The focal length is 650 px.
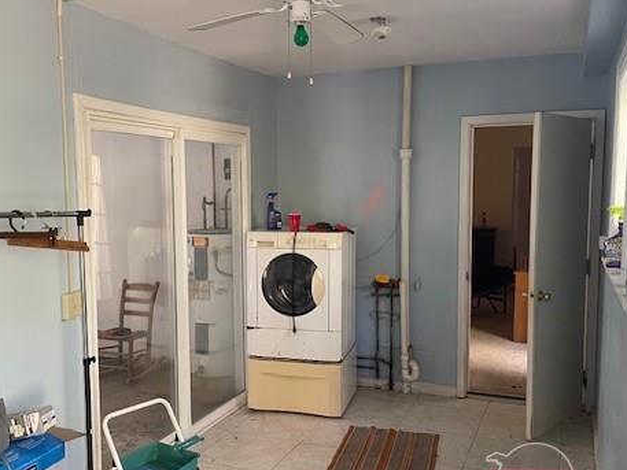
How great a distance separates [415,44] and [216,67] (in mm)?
1318

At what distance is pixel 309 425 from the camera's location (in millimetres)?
4451

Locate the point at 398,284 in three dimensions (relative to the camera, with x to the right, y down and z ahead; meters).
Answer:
(0.66, 0.39, 5.11)

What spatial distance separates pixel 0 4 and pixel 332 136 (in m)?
3.00

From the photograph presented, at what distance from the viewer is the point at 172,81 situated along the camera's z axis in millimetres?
3922

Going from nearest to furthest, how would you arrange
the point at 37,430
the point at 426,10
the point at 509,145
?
1. the point at 37,430
2. the point at 426,10
3. the point at 509,145

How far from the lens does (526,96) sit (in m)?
4.80

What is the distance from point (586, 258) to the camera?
4.65 m

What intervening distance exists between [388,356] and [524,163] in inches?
164

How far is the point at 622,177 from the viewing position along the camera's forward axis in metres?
3.62

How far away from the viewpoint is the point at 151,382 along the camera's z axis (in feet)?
12.7

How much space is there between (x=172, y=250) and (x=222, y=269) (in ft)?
2.24

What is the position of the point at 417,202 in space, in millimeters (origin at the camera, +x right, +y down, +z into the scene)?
(800, -251, 5109)

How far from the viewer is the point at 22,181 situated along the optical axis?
280 centimetres

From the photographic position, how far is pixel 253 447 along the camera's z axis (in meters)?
4.06

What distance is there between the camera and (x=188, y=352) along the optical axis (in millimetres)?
4170

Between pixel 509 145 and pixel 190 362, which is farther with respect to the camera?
pixel 509 145

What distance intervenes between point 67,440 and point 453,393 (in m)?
3.24

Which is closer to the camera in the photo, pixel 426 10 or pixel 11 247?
pixel 11 247

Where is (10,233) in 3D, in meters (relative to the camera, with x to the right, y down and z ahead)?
(-1.17, -0.01, 2.47)

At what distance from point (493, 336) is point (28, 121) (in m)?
5.67

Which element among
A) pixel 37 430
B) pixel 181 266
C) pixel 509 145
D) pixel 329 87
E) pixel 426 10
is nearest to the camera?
pixel 37 430

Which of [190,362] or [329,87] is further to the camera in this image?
[329,87]
